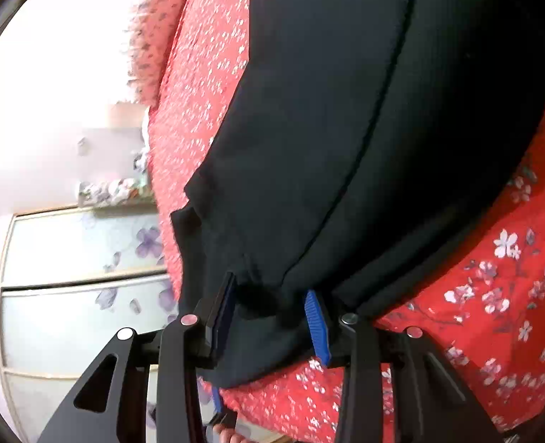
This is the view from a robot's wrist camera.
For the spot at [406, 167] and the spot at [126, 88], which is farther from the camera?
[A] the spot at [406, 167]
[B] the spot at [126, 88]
[B]
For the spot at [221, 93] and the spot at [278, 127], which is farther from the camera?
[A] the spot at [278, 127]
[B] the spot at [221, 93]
[B]
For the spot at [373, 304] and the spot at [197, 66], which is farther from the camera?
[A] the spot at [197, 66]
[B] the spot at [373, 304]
[A]
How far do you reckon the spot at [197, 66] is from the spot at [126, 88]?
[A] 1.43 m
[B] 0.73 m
[B]
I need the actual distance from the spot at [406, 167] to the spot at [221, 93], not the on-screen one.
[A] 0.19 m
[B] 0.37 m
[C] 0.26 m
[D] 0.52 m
[C]
